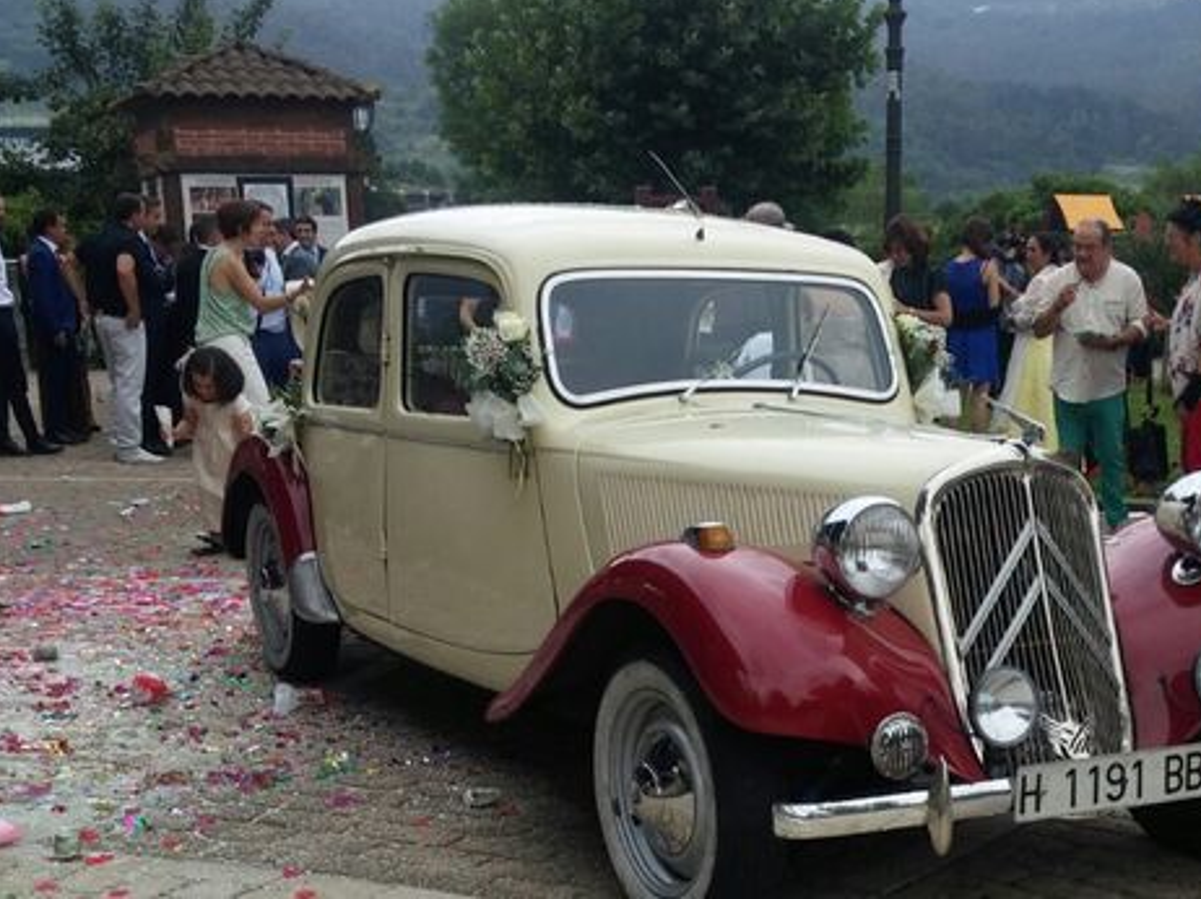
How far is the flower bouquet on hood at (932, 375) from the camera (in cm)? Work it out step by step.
Edge pixels: (918, 318), (942, 423)
True span ≈ 36.2 cm
Span in the image = √((942 − 918)² + (423 − 318)²) = 108 px
Focal length ≈ 1610 px
Distance = focal length × true span / span in the image = 1610 × 36.2 / 108 = 539.6 cm
